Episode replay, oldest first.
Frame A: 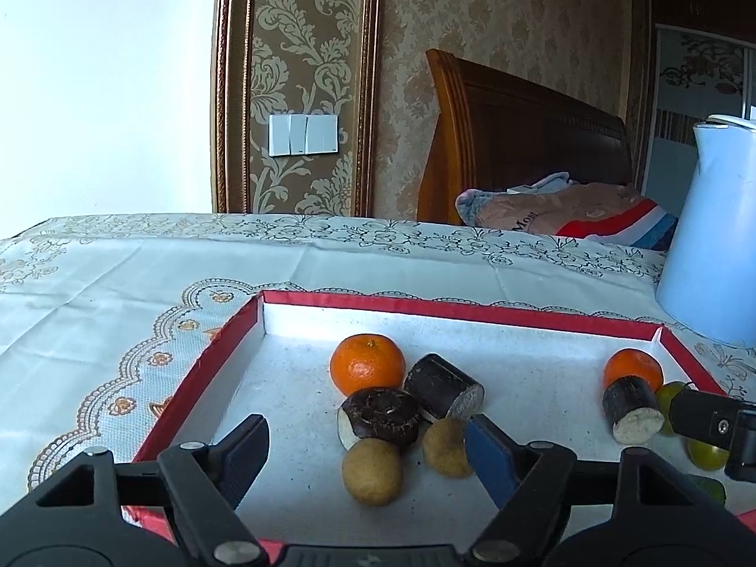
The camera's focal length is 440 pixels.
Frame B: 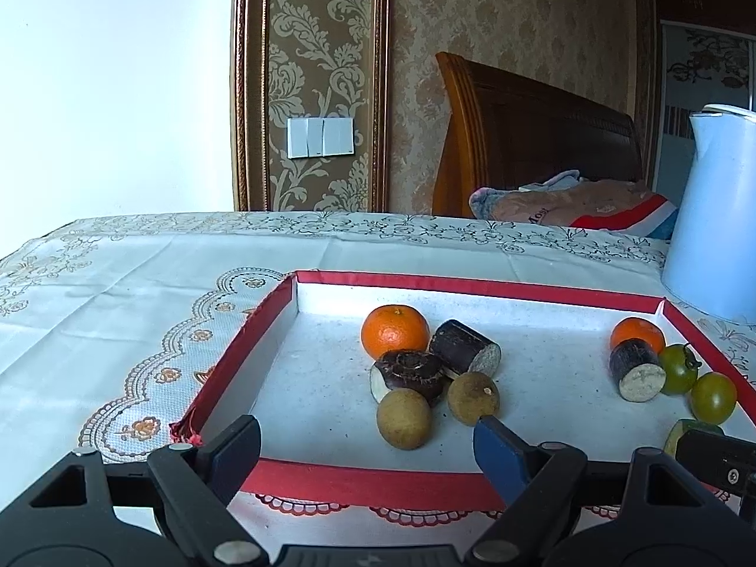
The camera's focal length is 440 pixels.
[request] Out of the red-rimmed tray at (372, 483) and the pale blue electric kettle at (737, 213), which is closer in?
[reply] the red-rimmed tray
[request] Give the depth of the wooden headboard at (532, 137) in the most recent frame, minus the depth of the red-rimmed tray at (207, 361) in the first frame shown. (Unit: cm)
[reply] 115 centimeters
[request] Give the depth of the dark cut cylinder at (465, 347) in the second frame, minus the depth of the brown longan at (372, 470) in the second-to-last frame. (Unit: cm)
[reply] 7 centimeters
